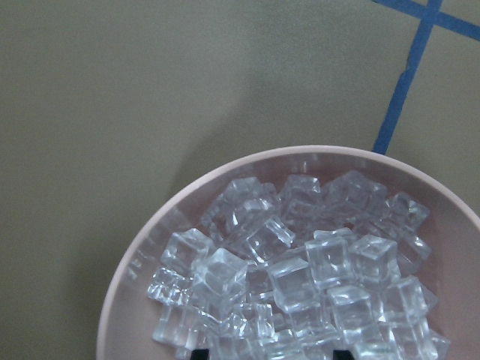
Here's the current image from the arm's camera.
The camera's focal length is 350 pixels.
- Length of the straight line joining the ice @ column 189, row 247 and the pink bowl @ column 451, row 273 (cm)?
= 14.9
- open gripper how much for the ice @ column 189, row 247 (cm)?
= 2.1
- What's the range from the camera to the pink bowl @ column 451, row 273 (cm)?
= 19.5
